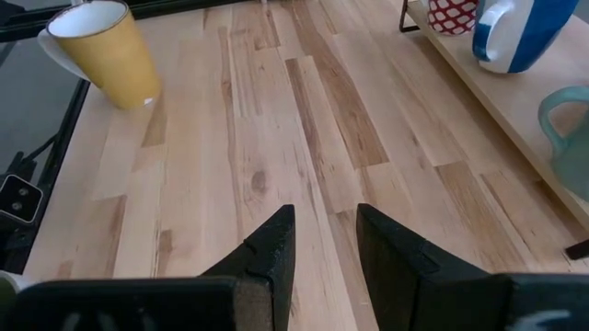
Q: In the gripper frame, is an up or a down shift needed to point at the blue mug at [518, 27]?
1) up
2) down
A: 1
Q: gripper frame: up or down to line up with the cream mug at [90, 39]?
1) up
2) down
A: 1
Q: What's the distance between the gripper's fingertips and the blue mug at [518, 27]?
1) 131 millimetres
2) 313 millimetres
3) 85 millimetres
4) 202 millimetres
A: 2
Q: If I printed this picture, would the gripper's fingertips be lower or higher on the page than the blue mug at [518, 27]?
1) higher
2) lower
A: 2
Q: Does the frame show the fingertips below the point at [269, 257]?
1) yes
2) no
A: 2
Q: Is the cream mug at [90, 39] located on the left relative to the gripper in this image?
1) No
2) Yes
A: 2
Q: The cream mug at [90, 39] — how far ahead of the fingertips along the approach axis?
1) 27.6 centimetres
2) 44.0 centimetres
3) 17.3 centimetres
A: 1
